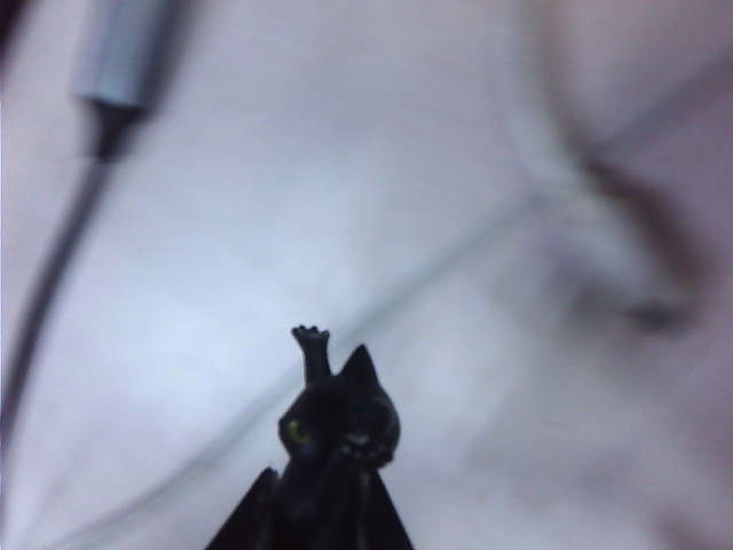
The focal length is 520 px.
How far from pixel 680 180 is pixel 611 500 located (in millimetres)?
72

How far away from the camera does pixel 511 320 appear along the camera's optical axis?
0.410 ft

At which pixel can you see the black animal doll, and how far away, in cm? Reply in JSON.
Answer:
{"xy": [340, 415], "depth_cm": 9.0}

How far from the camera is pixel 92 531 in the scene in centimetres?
18.8

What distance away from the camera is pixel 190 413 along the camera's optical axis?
166mm

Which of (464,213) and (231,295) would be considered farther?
(231,295)

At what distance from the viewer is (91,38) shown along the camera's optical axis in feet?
0.56

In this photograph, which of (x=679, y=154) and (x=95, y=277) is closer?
(x=679, y=154)

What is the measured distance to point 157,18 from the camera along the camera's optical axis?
0.476ft

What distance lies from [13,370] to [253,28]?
0.16m

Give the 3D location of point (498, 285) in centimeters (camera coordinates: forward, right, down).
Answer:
(12.6, 3.0, 0.3)

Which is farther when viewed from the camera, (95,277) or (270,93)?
(95,277)

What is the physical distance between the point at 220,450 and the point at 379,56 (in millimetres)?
124

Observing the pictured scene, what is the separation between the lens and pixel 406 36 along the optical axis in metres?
0.13

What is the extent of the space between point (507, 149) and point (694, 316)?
0.05 m

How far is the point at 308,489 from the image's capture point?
8.3 centimetres

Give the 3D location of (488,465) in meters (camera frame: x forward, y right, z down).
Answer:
(0.130, 0.029, 0.048)

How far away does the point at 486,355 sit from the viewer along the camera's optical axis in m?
0.13
